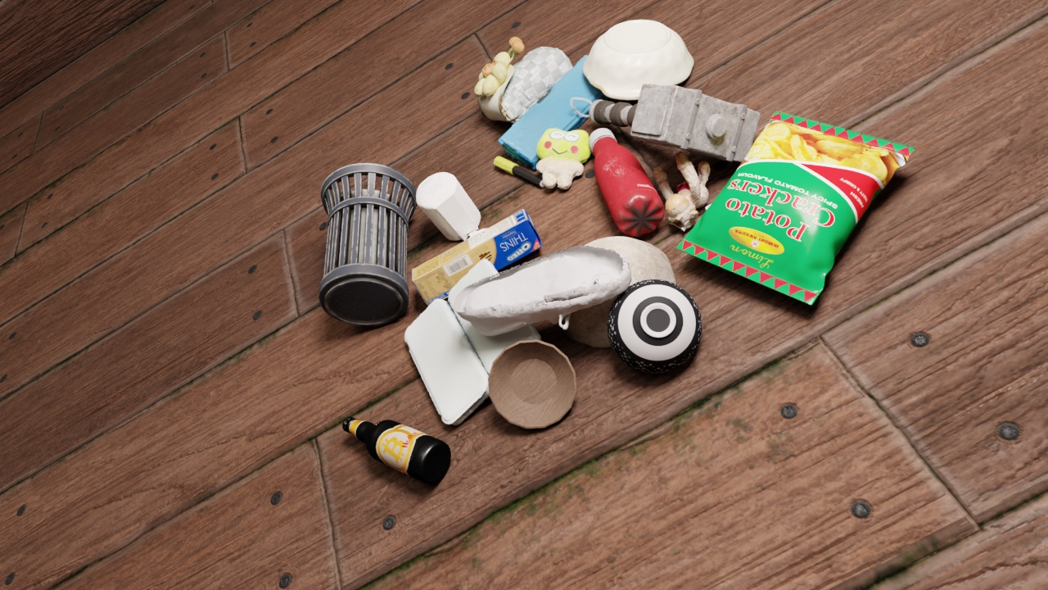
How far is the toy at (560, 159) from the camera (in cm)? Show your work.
Opposite edges: (562, 129), (562, 190)
Physical size: about 10.1 cm
Size in the image = 190 - 129 = 61 px
Focal length: about 750 px
Distance = focal length * physical size / size in the image = 750 * 10.1 / 61 = 124.2 cm
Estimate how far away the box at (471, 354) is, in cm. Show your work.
Opposite edges: (436, 411), (536, 328)
Physical size: about 18.8 cm
Size in the image = sqrt((536 - 436)^2 + (411 - 328)^2) = 130 px
Distance = focal length * physical size / size in the image = 750 * 18.8 / 130 = 108.5 cm
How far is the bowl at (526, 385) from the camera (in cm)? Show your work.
Opposite edges: (532, 340), (532, 429)
Physical size: about 11.8 cm
Size in the image = 429 - 340 = 89 px
Distance = focal length * physical size / size in the image = 750 * 11.8 / 89 = 99.4 cm
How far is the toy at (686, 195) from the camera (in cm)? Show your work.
Opposite edges: (681, 151), (681, 231)
Physical size: about 11.5 cm
Size in the image = 231 - 151 = 80 px
Distance = focal length * physical size / size in the image = 750 * 11.5 / 80 = 107.8 cm
